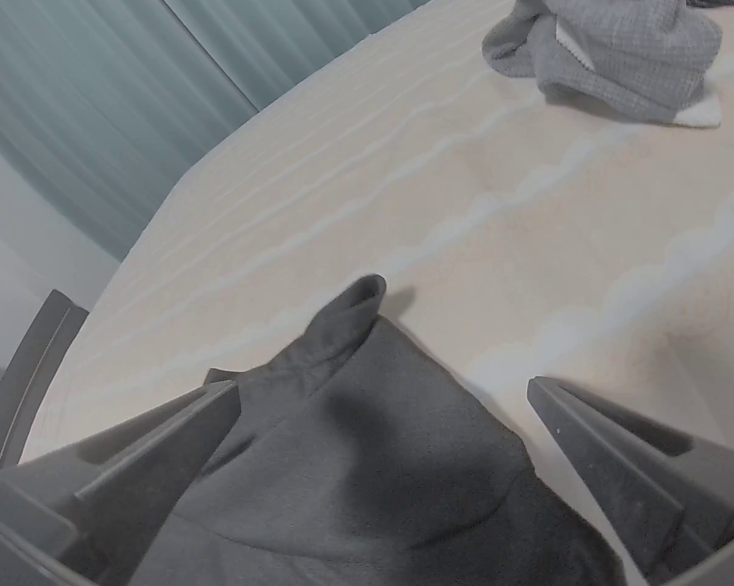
Prompt: Say the depth of the spot at pixel (x=587, y=134). Give it in millimetres. Just the number.
Response: 133

Prompt: closer one? the spot at pixel (x=632, y=276) / the spot at pixel (x=469, y=250)
Response: spot at pixel (x=632, y=276)

Prompt: How far does the camera sit from the spot at pixel (x=579, y=375)? Give it in millimetres. Just the number.
Response: 92

Prompt: Compute the depth of the spot at pixel (x=355, y=500) in camera coordinates. Give it in millimetres. Just the number.
Response: 97

Prompt: Does the gap between the lens and the spot at pixel (x=446, y=45) exceed 100 mm? Answer yes or no.
Response: Yes.

